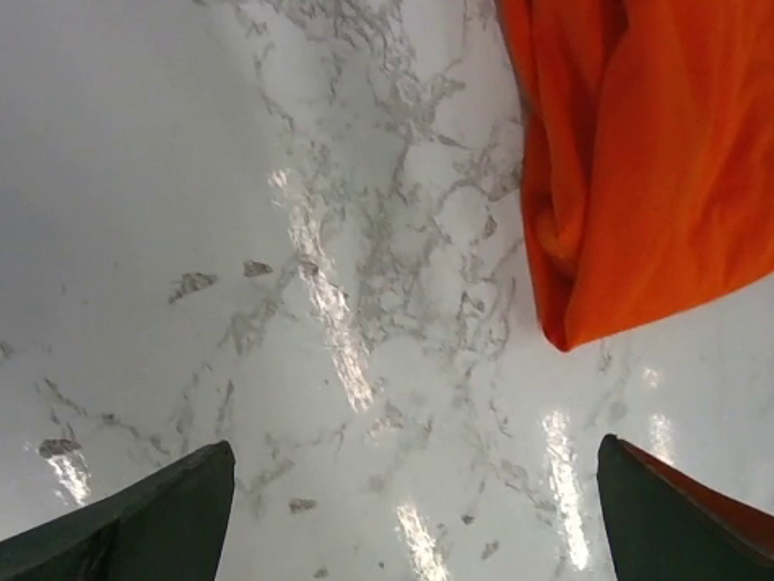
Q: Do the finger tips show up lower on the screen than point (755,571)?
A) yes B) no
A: B
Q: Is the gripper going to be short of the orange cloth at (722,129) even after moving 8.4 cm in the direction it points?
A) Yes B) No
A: A
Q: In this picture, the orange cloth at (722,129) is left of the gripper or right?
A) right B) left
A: A
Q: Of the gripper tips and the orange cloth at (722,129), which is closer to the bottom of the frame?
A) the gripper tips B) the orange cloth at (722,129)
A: A
